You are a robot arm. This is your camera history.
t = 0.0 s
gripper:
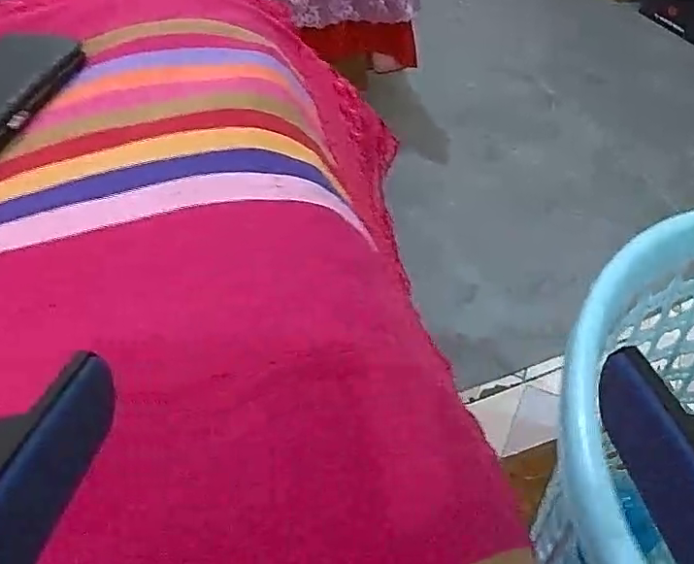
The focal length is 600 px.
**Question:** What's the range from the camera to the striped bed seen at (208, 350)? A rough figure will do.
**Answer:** 19 cm

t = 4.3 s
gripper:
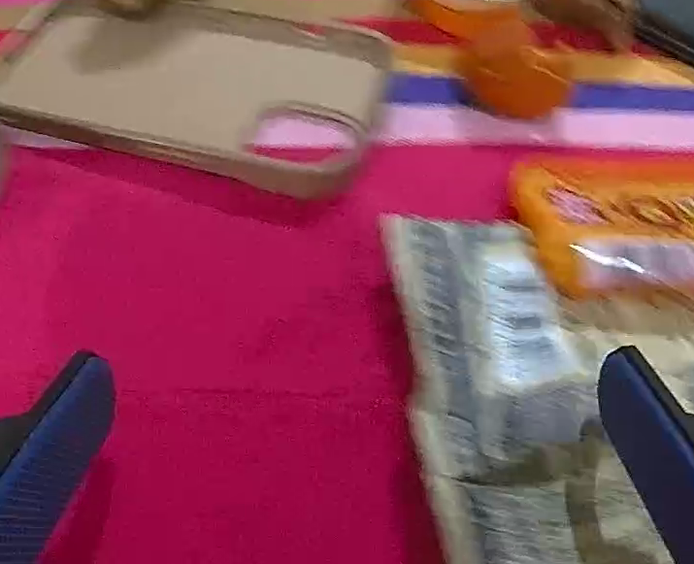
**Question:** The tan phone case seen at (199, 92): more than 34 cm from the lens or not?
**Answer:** nope

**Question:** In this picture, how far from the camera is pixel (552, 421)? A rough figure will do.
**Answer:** 12 cm

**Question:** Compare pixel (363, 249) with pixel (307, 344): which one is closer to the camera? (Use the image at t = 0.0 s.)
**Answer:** pixel (307, 344)

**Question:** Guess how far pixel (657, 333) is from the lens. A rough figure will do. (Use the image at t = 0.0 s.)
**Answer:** 28 cm

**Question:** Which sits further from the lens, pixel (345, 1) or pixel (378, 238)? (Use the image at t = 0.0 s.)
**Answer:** pixel (345, 1)

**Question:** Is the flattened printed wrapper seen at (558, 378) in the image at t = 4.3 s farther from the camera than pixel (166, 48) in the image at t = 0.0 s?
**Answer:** nope

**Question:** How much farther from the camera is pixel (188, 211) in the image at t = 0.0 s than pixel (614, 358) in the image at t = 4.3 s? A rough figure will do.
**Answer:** 13 cm

